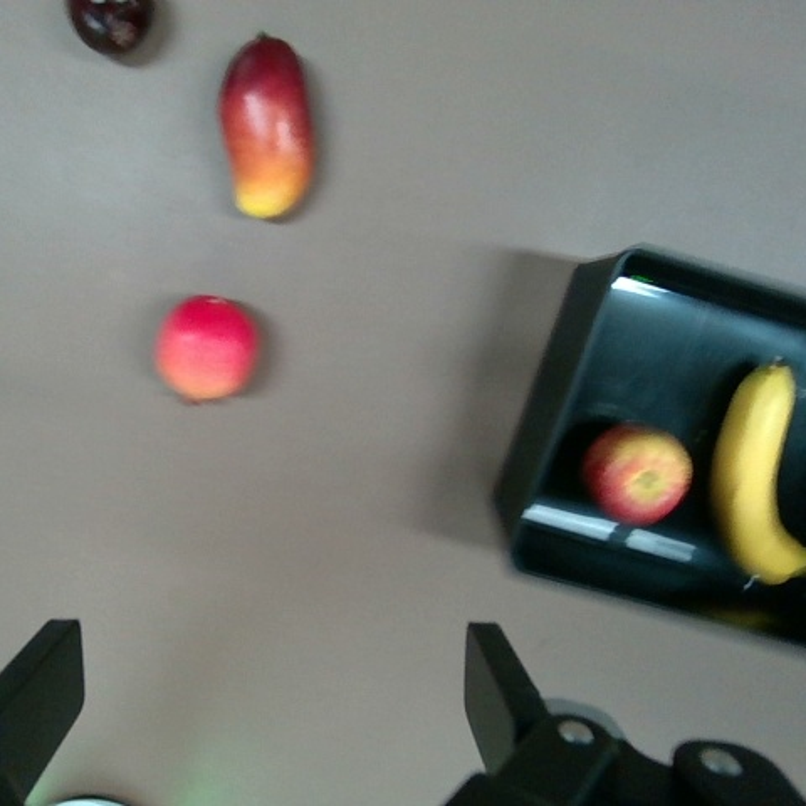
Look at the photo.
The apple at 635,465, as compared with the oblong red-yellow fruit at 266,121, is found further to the right in the image.
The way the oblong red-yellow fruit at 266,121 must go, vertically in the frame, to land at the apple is down.
